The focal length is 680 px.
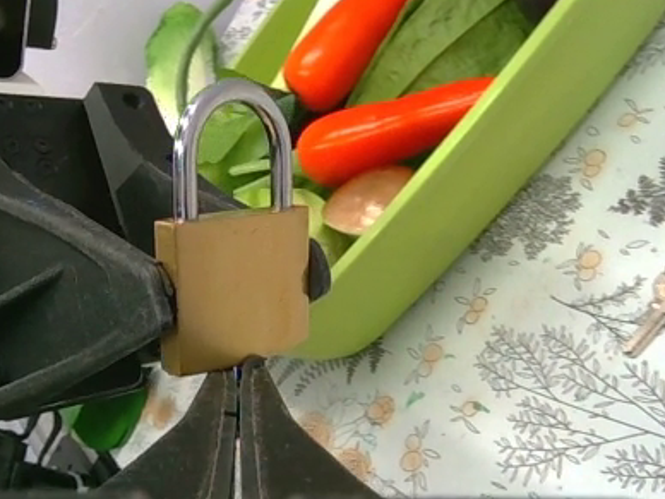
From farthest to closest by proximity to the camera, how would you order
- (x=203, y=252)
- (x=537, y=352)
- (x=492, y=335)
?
(x=492, y=335)
(x=537, y=352)
(x=203, y=252)

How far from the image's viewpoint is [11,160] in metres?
0.199

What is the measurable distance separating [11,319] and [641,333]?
262 mm

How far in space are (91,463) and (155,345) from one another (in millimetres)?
495

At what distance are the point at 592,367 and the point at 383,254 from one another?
0.109m

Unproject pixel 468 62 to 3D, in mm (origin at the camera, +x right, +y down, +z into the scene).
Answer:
(79, -110, 419)

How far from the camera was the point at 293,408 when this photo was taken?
1.429 feet

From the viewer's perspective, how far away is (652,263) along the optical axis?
32.3 centimetres

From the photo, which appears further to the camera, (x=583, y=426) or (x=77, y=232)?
(x=583, y=426)

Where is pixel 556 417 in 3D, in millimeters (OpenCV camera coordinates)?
(101, 77, 317)

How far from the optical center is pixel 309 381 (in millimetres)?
437

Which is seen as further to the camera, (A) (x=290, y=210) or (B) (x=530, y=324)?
(B) (x=530, y=324)

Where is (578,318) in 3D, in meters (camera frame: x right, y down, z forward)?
(0.116, 0.033, 0.334)

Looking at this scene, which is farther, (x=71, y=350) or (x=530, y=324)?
(x=530, y=324)

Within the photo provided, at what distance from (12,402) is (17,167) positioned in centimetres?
8.1

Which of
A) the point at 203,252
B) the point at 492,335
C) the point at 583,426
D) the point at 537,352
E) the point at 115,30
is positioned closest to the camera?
the point at 203,252

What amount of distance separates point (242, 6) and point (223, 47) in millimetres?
60

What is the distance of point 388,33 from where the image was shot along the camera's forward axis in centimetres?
43.6

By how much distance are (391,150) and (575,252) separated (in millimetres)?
114

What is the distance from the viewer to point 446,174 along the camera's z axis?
0.336 m

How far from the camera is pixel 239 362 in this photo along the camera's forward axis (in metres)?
0.139

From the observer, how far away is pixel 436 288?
0.402 meters

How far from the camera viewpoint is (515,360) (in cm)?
34.5
